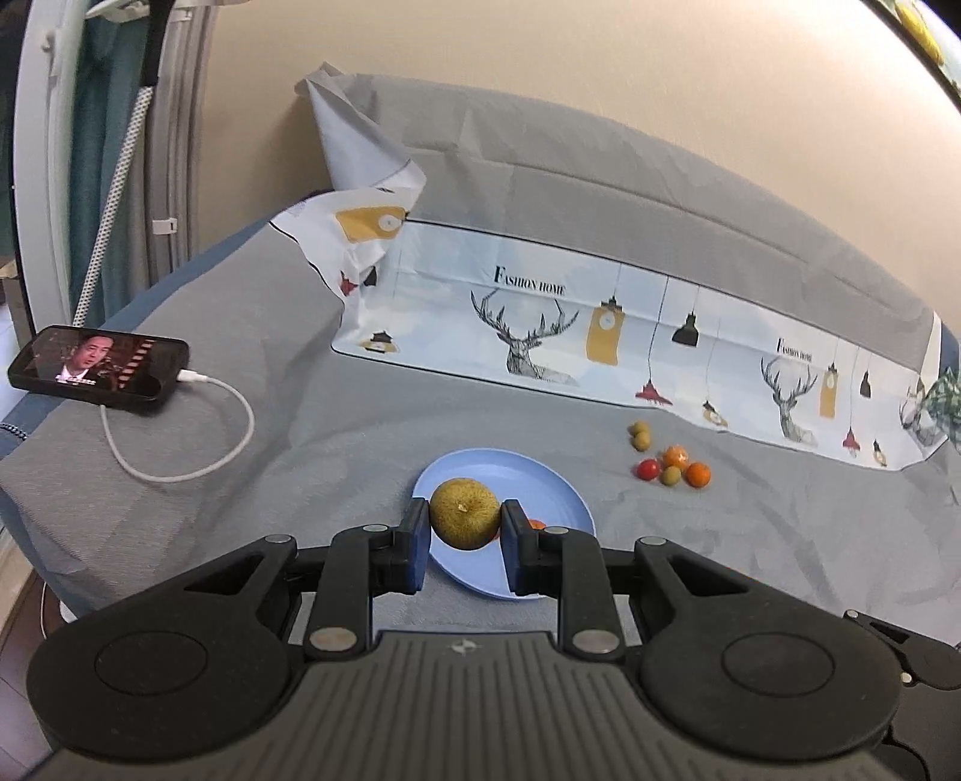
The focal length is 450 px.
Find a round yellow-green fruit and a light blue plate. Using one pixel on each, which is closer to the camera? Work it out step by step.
Round yellow-green fruit: at (462, 508), depth ≈ 13.3 cm
Light blue plate: at (511, 472), depth ≈ 51.0 cm
Compare the depths: 13.3 < 51.0
Closer to the camera: round yellow-green fruit
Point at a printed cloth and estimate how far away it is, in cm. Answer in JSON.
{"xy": [600, 336], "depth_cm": 77.2}
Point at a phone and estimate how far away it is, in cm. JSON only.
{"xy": [97, 363], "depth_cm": 24.6}
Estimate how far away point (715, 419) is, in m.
0.731
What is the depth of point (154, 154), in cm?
54.9
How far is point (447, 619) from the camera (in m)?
0.354
